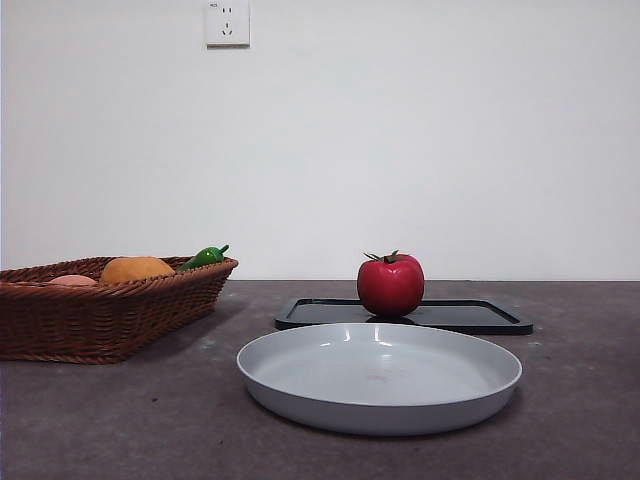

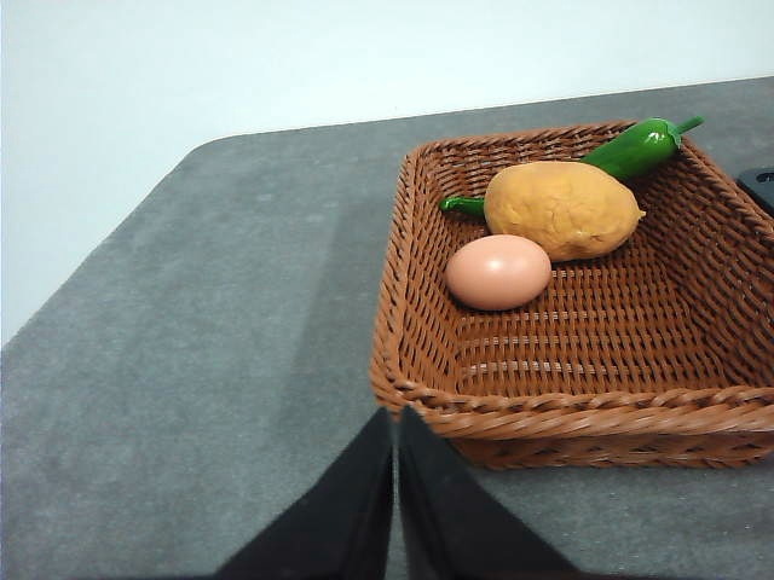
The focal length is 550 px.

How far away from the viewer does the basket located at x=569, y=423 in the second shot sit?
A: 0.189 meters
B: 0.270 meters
A
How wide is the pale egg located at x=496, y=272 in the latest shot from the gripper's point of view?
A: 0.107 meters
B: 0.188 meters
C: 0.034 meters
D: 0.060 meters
D
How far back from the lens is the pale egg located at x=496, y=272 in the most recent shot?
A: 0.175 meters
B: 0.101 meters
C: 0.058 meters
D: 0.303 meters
D
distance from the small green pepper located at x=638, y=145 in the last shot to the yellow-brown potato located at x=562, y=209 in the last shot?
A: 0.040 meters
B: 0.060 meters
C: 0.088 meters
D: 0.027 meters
C
